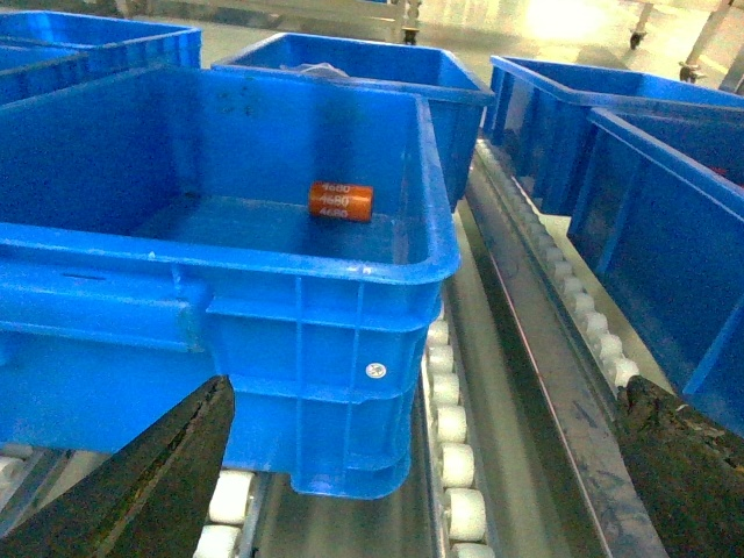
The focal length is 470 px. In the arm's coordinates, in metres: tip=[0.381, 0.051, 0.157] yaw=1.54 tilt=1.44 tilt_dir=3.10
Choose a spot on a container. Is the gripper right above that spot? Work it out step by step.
Container: at (233, 257)
Where the gripper would land: below the image
Offset right in the image ≈ -0.067 m
Offset up in the image ≈ 0.092 m
Image right, in the arm's axes = (cos(yaw), sin(yaw)) = (cos(1.54), sin(1.54)) = (0.031, 1.000)
Image up, in the arm's axes = (-sin(yaw), cos(yaw)) = (-1.000, 0.031)
Move = offset right * image right + offset up * image up = -0.067 * (0.031, 1.000) + 0.092 * (-1.000, 0.031) = (-0.094, -0.064) m
Target = tip + move = (0.381, 0.051) + (-0.094, -0.064) = (0.287, -0.013) m
Distance to move = sqrt((-0.094)^2 + (-0.064)^2) = 0.114 m
Lined up (within 0.02 m)? 0.114 >= 0.02, so no
